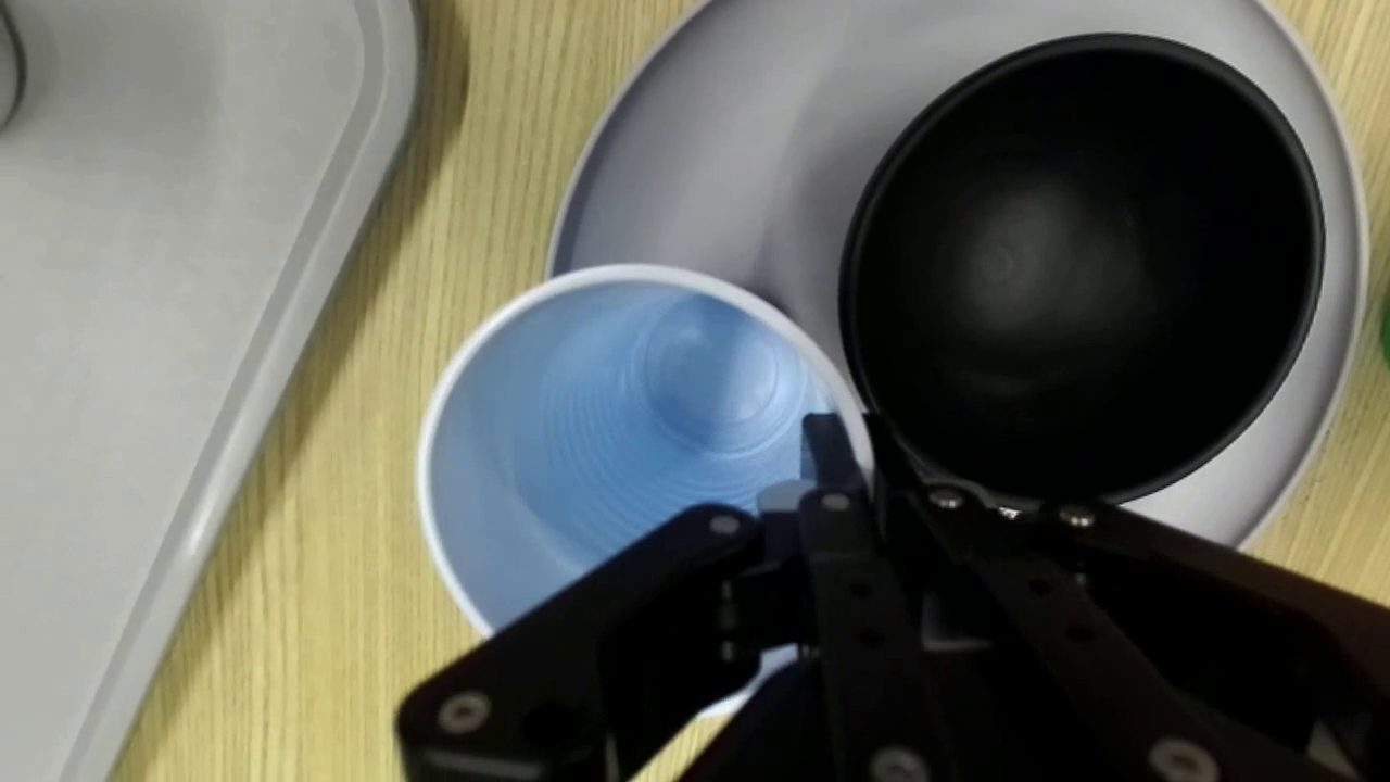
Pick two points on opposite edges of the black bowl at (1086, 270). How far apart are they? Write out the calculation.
Real size ≈ 12.1 cm
Opposite edges: (846, 249), (1321, 283)
Apparent size = √((1321 - 846)² + (283 - 249)²) = 476 px
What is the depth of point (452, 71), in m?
0.244
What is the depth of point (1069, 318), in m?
0.255
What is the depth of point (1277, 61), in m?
0.239
